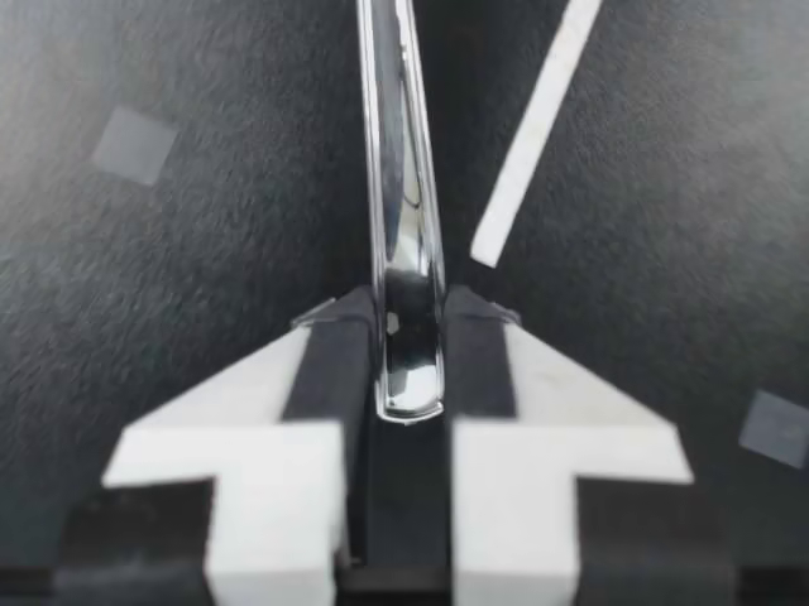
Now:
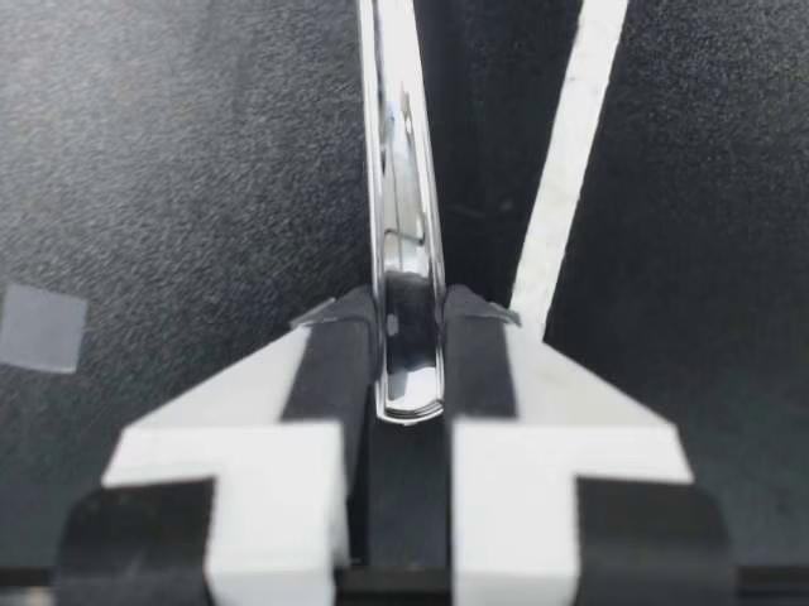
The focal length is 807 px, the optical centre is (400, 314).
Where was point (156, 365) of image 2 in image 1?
[227, 184]
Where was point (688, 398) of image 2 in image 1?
[615, 282]
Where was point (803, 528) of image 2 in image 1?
[682, 392]
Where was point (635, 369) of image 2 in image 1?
[581, 254]
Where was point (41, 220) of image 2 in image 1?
[161, 55]
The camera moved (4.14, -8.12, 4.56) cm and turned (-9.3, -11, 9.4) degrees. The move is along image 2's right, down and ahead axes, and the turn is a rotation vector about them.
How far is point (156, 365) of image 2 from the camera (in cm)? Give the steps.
Same point in image 1: (227, 184)
Lens distortion: small
Without the rotation = (227, 184) rotated by (9.3, 11, -9.4) degrees = (351, 68)
Shift in y = 68 - 365 = -297 px
Pixels from centre = 68 - 314 = -246 px
Depth = (focal length * move down - pixels from centre * move ahead) / shift = (807 * (-8.12) - (-246) * 4.56) / (-297) = (-6552.84 - (-1121.76)) / (-297) = -5431.08 / (-297) = 18.3 cm
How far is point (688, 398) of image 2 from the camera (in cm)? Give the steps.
Same point in image 1: (615, 282)
Lens distortion: small
Without the rotation = (615, 282) rotated by (9.3, 11, -9.4) degrees = (779, 89)
Shift in y = 89 - 398 = -309 px
Pixels from centre = 89 - 314 = -225 px
Depth = (focal length * move down - pixels from centre * move ahead) / shift = (807 * (-8.12) - (-225) * 4.56) / (-309) = (-6552.84 - (-1026)) / (-309) = -5526.84 / (-309) = 17.9 cm
